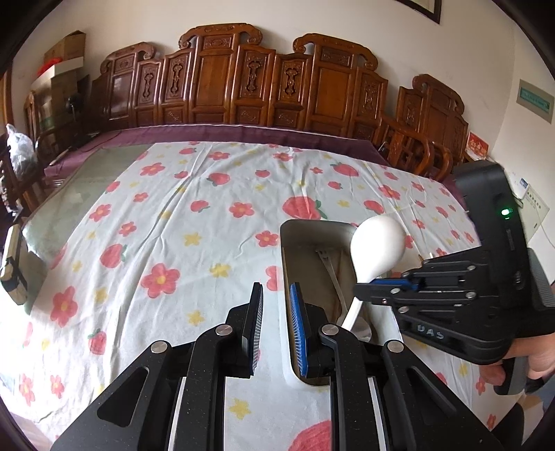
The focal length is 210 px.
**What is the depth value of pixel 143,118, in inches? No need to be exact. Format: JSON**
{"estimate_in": 40}

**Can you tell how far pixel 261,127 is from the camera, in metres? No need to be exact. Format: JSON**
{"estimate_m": 1.06}

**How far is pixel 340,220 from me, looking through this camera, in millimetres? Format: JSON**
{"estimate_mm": 380}

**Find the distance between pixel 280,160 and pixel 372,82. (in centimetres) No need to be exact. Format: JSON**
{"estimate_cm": 100}

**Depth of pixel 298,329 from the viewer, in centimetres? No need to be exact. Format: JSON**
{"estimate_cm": 8}

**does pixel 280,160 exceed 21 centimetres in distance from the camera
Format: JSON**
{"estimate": true}

